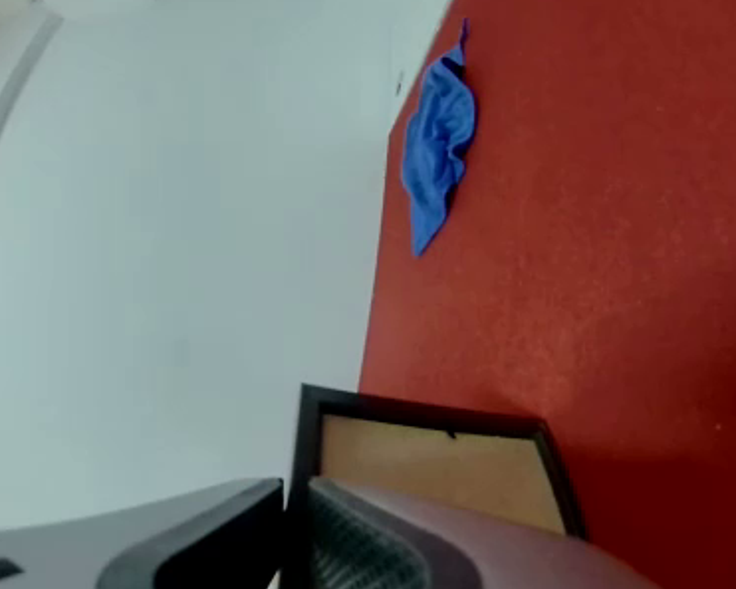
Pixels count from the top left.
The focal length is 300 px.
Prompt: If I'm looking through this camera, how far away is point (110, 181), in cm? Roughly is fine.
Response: Point (110, 181) sits about 60 cm away.

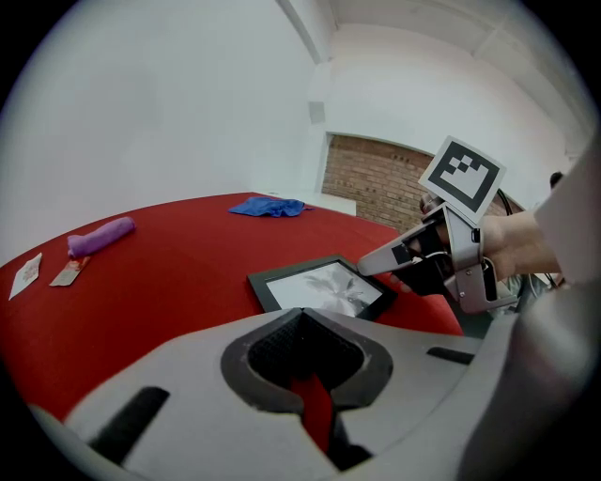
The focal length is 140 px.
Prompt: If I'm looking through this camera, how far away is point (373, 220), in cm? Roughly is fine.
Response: Point (373, 220) sits about 152 cm away.

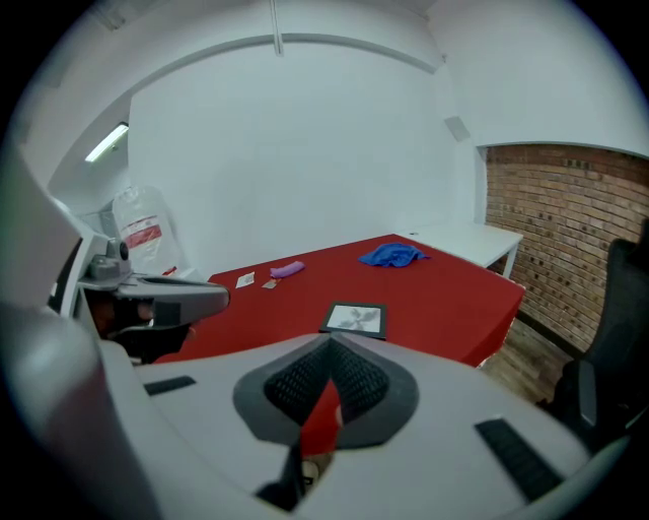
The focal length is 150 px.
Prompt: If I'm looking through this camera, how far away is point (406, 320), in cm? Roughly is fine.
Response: Point (406, 320) sits about 34 cm away.

